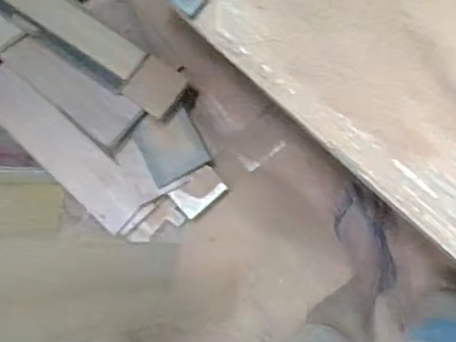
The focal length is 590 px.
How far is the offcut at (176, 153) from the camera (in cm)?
131.3
